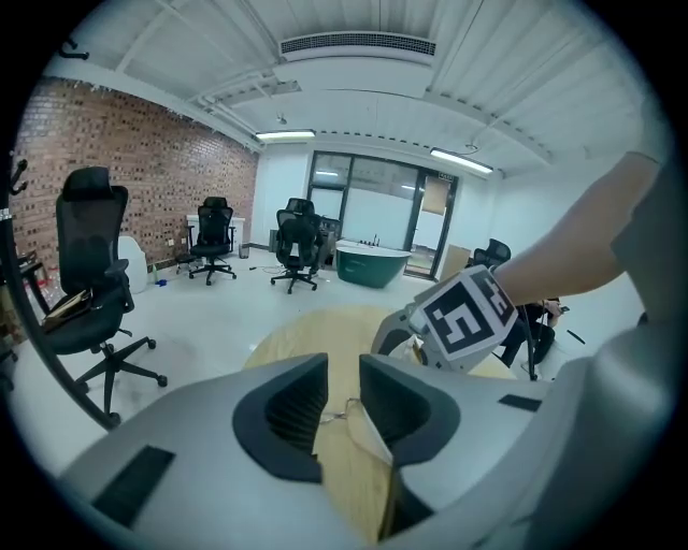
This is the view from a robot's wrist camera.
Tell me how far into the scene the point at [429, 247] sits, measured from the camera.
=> 5.00m.
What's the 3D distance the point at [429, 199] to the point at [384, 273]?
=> 3.13m.
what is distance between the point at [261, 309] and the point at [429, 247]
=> 5.08m.
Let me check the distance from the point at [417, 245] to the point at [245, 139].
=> 6.27m.
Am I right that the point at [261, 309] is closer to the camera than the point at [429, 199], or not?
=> Yes.
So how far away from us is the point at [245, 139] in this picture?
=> 3.58m.
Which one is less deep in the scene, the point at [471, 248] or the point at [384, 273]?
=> The point at [384, 273].
